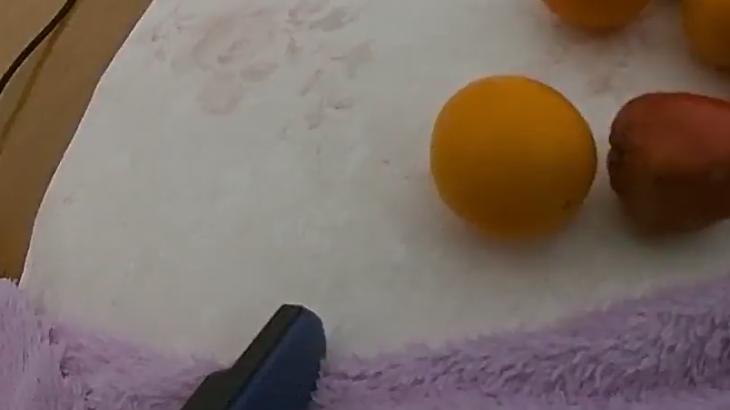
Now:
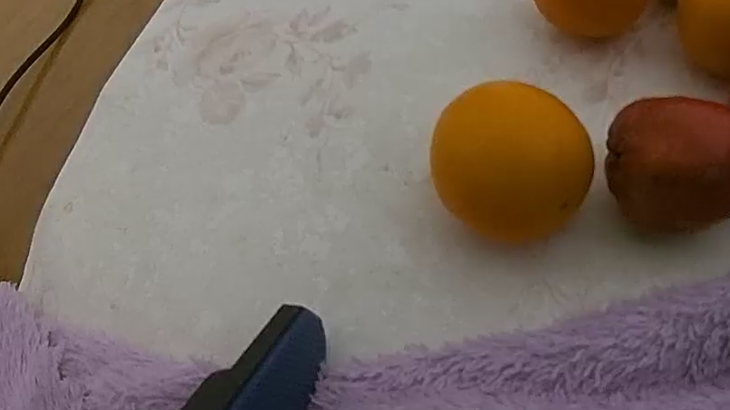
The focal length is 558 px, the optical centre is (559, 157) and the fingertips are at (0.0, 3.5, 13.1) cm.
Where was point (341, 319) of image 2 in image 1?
[342, 316]
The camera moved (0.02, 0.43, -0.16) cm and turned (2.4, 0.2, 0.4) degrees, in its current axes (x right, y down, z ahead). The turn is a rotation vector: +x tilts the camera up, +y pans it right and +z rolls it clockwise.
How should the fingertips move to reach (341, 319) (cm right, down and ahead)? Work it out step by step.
Match in image 1: (342, 316)
Lens distortion: large, but it has little effect on this depth
With the camera's turn undone = (342, 316) rotated by (-2.4, -0.2, -0.4) degrees = (338, 343)
Disparity in y = 343 − 319 = 24 px
Pixels from centre = 343 − 157 = 186 px
Depth = (focal length × move down − pixels from centre × move ahead) / disparity = (558 × 0.43 − 186 × (-0.16)) / 24 = (239.94 − (-29.76)) / 24 = 269.7 / 24 = 11.2 cm
Right of the camera ≈ -4.8 cm
Down from the camera ≈ 3.6 cm
From the fingertips = (right, down, depth) − fingertips = (-4.8, 3.6, 11.2) − (0.0, 3.5, 13.1) = (-4.8, 0.1, -1.9) cm
Is that point where the fingertips would close? maybe
